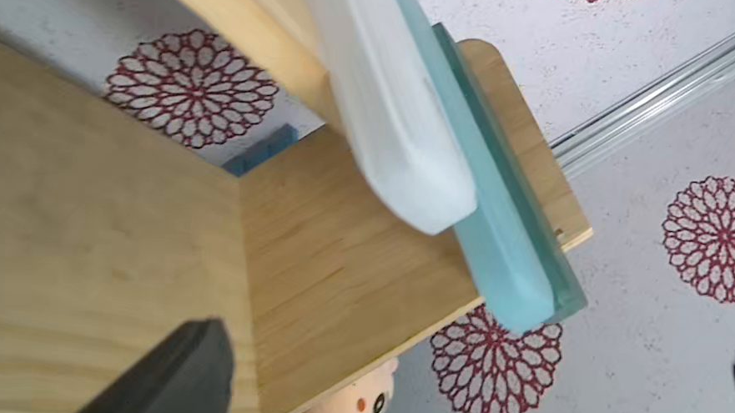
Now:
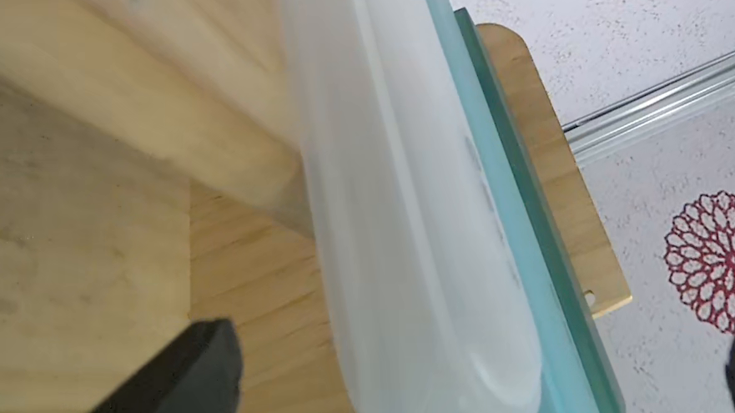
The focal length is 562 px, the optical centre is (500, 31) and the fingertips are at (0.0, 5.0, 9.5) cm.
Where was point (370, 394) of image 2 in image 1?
[372, 176]
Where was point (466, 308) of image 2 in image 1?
[416, 133]
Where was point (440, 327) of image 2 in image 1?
[403, 141]
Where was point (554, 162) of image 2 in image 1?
[527, 137]
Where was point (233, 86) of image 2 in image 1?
[295, 33]
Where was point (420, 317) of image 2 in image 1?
[398, 136]
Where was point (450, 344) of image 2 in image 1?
[409, 148]
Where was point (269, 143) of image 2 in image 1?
[312, 63]
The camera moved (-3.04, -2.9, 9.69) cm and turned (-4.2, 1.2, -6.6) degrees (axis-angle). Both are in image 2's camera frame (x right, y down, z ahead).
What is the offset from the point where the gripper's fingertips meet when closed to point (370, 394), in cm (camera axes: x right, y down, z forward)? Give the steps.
In image 1: (372, 176)
Lens distortion: small
Corrected for the turn = (372, 176) rotated by (4.2, -1.2, 6.6) degrees = (348, 117)
Shift in y = 117 − 394 = -277 px
Pixels from centre = 117 − 31 = 86 px
Depth = (focal length × move down − pixels from centre × move ahead) / shift = (562 × (-2.9) − 86 × 9.69) / (-277) = (-1629.8 − 833.34) / (-277) = -2463.14 / (-277) = 8.9 cm
Right of the camera ≈ -2.1 cm
Down from the camera ≈ 5.4 cm
From the fingertips = (right, down, depth) − fingertips = (-2.1, 5.4, 8.9) − (0.0, 5.0, 9.5) = (-2.1, 0.4, -0.6) cm
Between the fingers? maybe
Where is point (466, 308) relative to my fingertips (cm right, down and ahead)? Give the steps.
In image 1: (416, 133)
Lens distortion: small
Corrected for the turn = (416, 133) rotated by (4.2, -1.2, 6.6) degrees = (396, 80)
Shift in y = 80 − 308 = -228 px
Pixels from centre = 80 − 31 = 49 px
Depth = (focal length × move down − pixels from centre × move ahead) / shift = (562 × (-2.9) − 49 × 9.69) / (-228) = (-1629.8 − 474.81) / (-228) = -2104.61 / (-228) = 9.2 cm
Right of the camera ≈ -0.6 cm
Down from the camera ≈ 4.3 cm
From the fingertips = (right, down, depth) − fingertips = (-0.6, 4.3, 9.2) − (0.0, 5.0, 9.5) = (-0.6, -0.7, -0.3) cm
Between the fingers? yes
